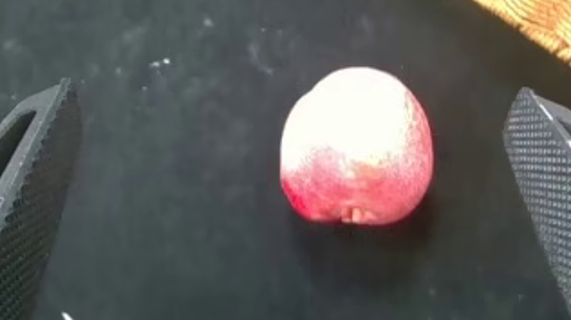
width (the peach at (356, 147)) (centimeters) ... 6.5
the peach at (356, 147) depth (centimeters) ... 24.0
